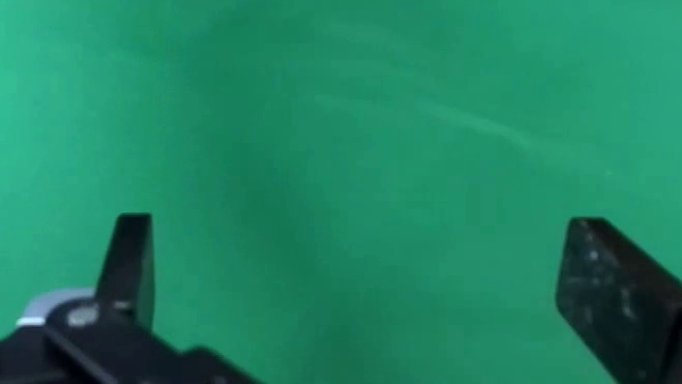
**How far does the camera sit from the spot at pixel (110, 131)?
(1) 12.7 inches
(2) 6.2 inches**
1

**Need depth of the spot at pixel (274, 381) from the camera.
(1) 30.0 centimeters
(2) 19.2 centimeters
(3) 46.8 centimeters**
1

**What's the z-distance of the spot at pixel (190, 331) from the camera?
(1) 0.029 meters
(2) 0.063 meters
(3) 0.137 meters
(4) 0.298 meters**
4

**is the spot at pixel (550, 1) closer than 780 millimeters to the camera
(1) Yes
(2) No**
1

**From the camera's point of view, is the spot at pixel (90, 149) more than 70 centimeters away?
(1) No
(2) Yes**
1

